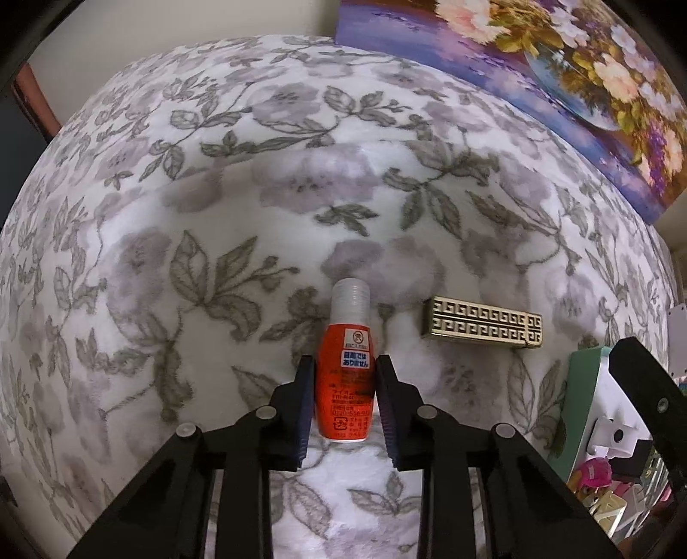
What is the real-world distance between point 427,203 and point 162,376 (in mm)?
194

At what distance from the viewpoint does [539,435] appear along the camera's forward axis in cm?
12.3

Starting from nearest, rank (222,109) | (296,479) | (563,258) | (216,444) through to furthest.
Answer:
(216,444)
(296,479)
(563,258)
(222,109)

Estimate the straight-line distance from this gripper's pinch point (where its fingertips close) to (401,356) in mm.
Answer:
31

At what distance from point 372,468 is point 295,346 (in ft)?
0.25

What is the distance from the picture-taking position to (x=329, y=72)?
19.9 cm

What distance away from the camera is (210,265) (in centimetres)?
13.9

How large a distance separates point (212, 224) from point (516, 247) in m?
0.20

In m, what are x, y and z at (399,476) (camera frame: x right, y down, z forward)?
(0.031, 0.098, 0.116)

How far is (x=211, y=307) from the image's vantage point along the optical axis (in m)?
0.13

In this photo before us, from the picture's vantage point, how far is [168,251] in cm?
13.9

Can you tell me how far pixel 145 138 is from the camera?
0.17 meters

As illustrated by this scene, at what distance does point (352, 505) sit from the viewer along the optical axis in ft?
0.36

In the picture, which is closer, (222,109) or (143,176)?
(143,176)

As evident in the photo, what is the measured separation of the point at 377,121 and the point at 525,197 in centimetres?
13.6

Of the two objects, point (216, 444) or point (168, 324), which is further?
point (168, 324)

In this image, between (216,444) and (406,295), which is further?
(406,295)

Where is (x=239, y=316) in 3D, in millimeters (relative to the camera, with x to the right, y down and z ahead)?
(-55, 11, 133)

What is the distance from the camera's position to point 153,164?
159mm

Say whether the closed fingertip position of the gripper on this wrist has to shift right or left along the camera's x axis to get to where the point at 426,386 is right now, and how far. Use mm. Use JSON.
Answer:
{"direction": "right", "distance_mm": 45}

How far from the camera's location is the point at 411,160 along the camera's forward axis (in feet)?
0.53

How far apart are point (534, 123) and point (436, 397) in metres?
0.34

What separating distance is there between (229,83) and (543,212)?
12.79 inches

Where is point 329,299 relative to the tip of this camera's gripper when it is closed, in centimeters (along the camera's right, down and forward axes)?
(-0.6, -3.3, 0.8)

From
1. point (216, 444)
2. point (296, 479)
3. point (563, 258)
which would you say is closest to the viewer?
point (216, 444)

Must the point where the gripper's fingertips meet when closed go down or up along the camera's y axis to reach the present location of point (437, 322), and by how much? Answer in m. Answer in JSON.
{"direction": "up", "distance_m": 0.022}

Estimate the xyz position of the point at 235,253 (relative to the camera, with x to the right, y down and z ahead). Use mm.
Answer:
(-61, -24, 142)
